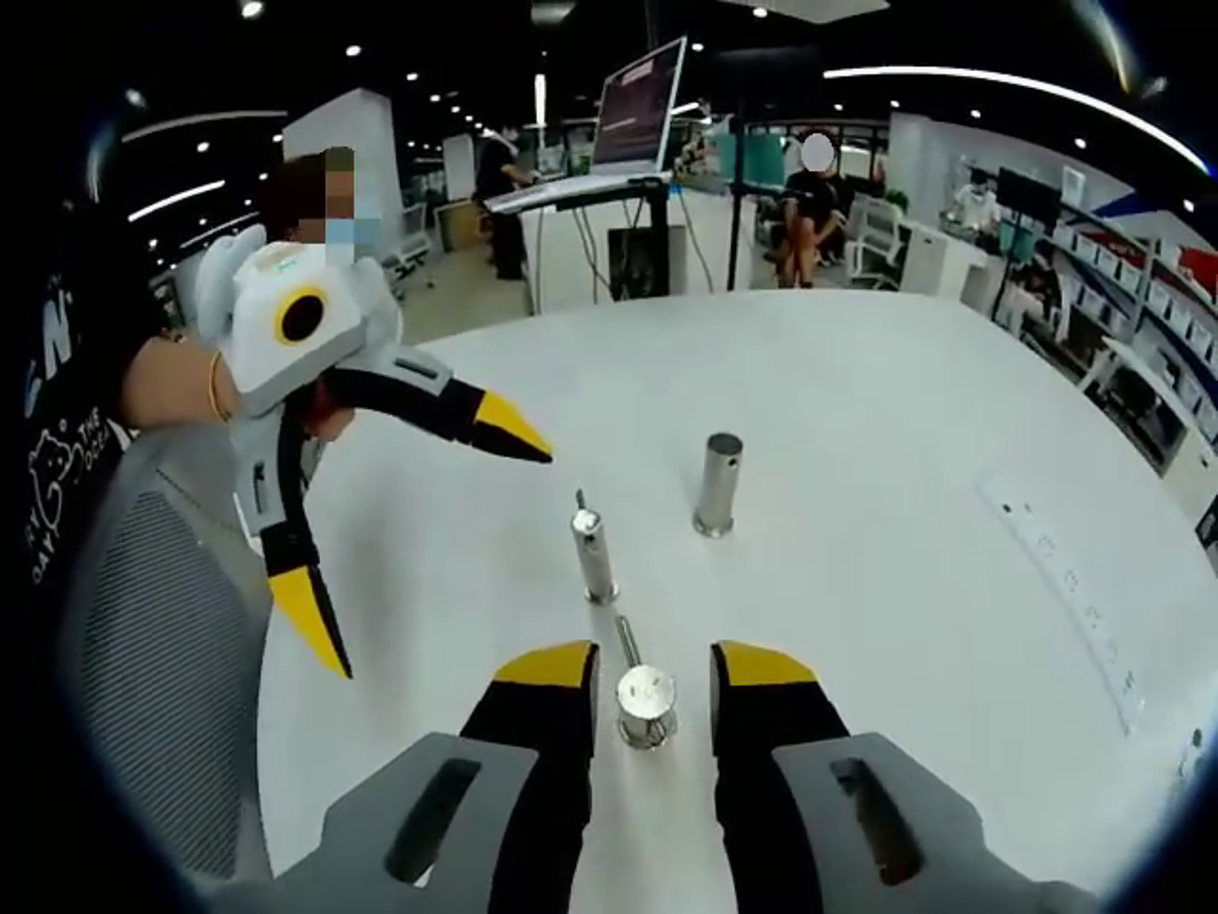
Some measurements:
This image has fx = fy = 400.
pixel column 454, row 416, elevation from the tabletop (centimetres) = 9.2
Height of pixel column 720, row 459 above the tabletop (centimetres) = 6.0
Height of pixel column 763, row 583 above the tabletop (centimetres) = 0.0
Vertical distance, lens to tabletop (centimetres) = 19.8
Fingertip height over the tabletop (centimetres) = 6.7
